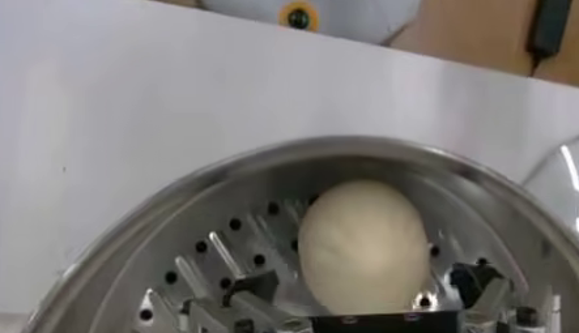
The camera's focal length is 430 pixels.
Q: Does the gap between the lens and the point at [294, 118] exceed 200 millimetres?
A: Yep
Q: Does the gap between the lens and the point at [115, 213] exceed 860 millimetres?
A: Nope
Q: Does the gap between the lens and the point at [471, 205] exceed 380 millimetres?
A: Nope
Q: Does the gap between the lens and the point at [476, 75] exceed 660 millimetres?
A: Nope
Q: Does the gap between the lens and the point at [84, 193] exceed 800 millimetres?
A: Nope
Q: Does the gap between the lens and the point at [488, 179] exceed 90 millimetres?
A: Yep
